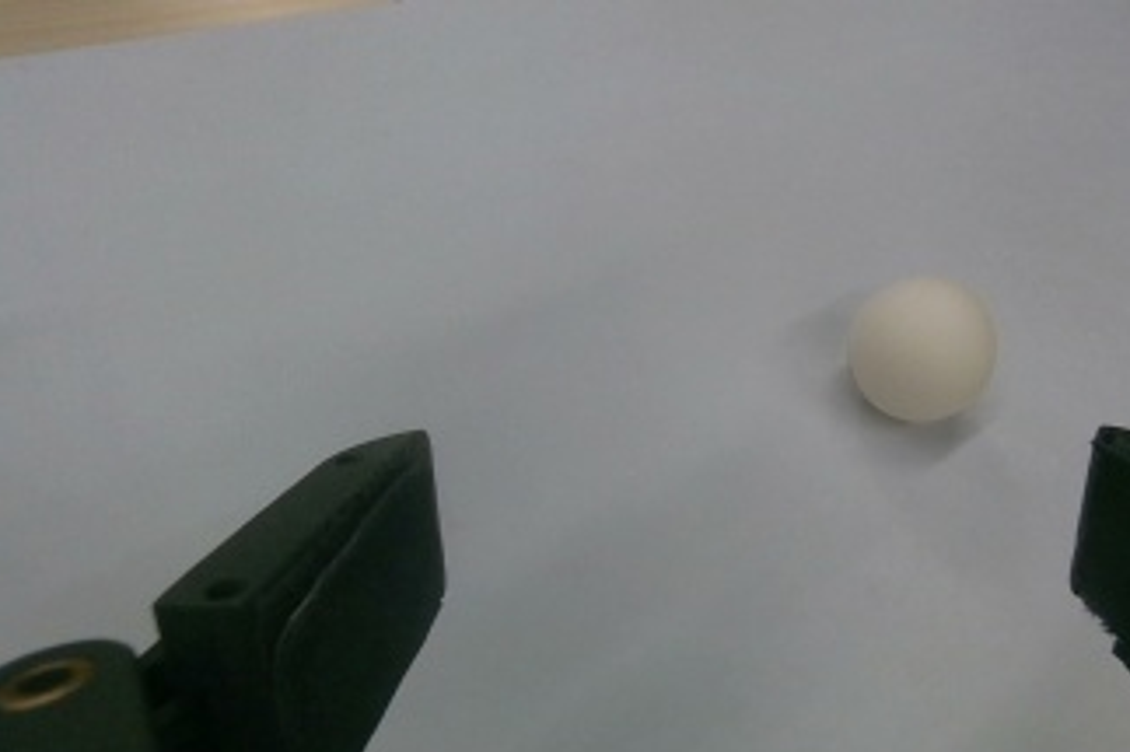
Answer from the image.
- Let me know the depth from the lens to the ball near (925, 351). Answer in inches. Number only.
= 7.6
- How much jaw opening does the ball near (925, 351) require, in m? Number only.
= 0.038
